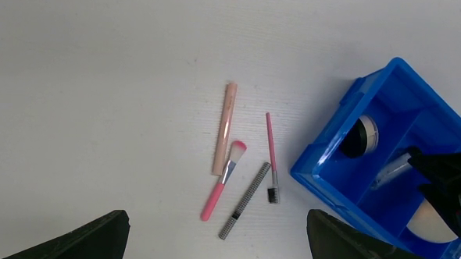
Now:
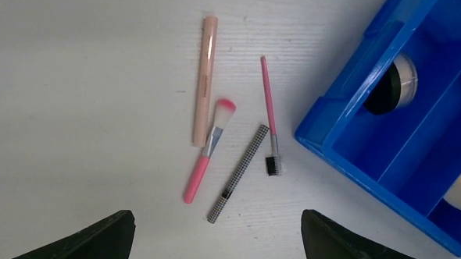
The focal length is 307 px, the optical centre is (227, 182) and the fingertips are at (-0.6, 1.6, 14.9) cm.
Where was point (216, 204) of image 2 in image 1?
[227, 224]
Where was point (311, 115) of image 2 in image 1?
[303, 157]
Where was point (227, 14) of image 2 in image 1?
[244, 83]
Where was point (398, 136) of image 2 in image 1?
[368, 173]
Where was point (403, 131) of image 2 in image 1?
[371, 170]
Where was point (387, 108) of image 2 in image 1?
[358, 153]
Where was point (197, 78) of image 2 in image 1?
[219, 124]
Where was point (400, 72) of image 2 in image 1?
[366, 127]
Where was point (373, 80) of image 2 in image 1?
[346, 129]
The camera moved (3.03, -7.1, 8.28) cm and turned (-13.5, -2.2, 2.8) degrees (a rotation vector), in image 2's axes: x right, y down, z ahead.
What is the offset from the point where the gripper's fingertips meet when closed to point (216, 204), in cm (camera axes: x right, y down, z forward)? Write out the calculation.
In image 1: (227, 224)
Lens distortion: small
With the camera's turn undone = (227, 224) rotated by (13.5, 2.2, -2.8) degrees = (239, 151)
Parallax in y = 151 - 204 = -53 px
Pixels from centre = 151 - 182 = -31 px
Depth = (focal length * move down - pixels from centre * move ahead) / parallax = (307 * (-7.1) - (-31) * 8.28) / (-53) = (-2179.7 - (-256.68)) / (-53) = -1923.02 / (-53) = 36.3 cm
Right of the camera = (x - centre x) * depth / focal length = (216 - 227) * 36.3 / 307 = -1.3 cm
Down from the camera = (y - centre y) * depth / focal length = (204 - 182) * 36.3 / 307 = 2.6 cm
Offset = (right, down, depth) - fingertips = (-1.3, 2.6, 36.3) - (-0.6, 1.6, 14.9) = (-0.7, 1.0, 21.4) cm
Between the fingers? no
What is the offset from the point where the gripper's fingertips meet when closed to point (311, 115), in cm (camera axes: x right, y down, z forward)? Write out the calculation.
In image 1: (303, 157)
Lens distortion: small
With the camera's turn undone = (303, 157) rotated by (13.5, 2.2, -2.8) degrees = (317, 76)
Parallax in y = 76 - 115 = -39 px
Pixels from centre = 76 - 182 = -106 px
Depth = (focal length * move down - pixels from centre * move ahead) / parallax = (307 * (-7.1) - (-106) * 8.28) / (-39) = (-2179.7 - (-877.68)) / (-39) = -1302.02 / (-39) = 33.4 cm
Right of the camera = (x - centre x) * depth / focal length = (311 - 227) * 33.4 / 307 = 9.1 cm
Down from the camera = (y - centre y) * depth / focal length = (115 - 182) * 33.4 / 307 = -7.3 cm
Offset = (right, down, depth) - fingertips = (9.1, -7.3, 33.4) - (-0.6, 1.6, 14.9) = (9.7, -8.9, 18.5) cm
Between the fingers? no
